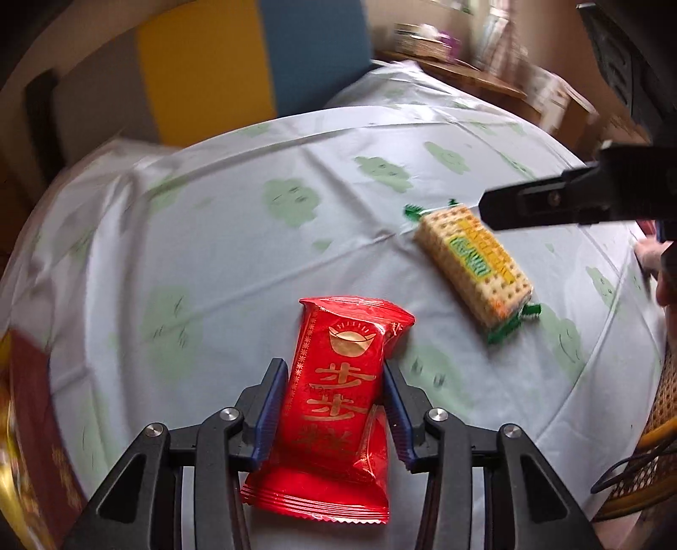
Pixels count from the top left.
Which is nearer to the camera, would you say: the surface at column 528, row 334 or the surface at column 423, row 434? The surface at column 423, row 434
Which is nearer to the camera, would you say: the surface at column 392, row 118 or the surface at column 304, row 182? The surface at column 304, row 182
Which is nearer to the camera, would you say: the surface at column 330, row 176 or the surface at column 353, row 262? The surface at column 353, row 262
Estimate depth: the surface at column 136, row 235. 0.180 m
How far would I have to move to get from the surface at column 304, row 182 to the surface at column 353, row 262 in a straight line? 0.097 m
